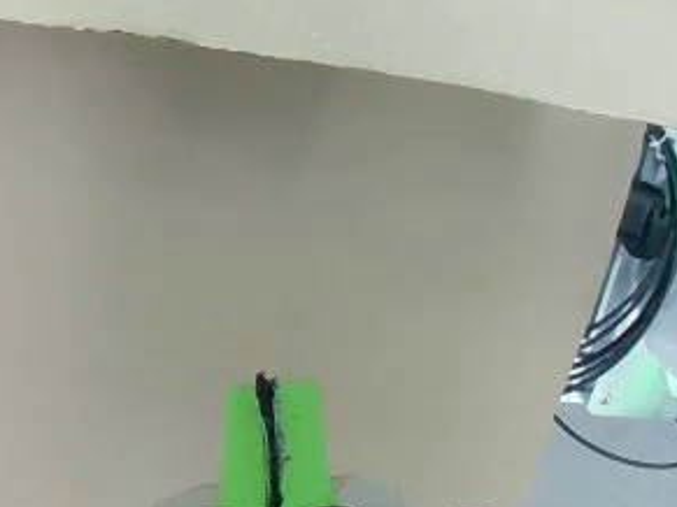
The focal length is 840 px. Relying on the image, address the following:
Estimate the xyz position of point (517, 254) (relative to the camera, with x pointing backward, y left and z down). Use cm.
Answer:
(-46.2, -10.0, 0.1)

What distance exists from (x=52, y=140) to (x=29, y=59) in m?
0.04

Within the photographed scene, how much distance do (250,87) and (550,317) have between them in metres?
0.22

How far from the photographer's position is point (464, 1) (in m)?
0.26

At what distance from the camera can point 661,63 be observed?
0.27 meters

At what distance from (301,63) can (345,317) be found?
0.462 feet

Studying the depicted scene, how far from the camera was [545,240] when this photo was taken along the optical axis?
461mm

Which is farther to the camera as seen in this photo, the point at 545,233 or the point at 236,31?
the point at 545,233

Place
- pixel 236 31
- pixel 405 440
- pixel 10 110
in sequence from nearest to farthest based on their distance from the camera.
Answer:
pixel 236 31 → pixel 10 110 → pixel 405 440

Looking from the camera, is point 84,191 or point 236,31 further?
point 84,191

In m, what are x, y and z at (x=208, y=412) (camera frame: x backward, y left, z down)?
(-0.473, 0.073, 0.092)

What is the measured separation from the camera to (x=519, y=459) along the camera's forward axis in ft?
1.70

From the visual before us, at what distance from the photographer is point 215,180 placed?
420 mm

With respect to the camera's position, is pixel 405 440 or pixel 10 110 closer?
pixel 10 110

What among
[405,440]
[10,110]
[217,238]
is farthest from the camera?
[405,440]

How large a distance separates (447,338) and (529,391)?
0.07 metres

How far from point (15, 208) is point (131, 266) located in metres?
0.07

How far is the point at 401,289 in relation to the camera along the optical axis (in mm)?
459

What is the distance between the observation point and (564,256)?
0.47m

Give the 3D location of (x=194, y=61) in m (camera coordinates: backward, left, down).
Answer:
(-0.395, 0.069, -0.093)

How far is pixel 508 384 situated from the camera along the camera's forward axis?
1.622ft

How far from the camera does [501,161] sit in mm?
438

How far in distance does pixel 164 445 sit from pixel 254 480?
37.2 cm
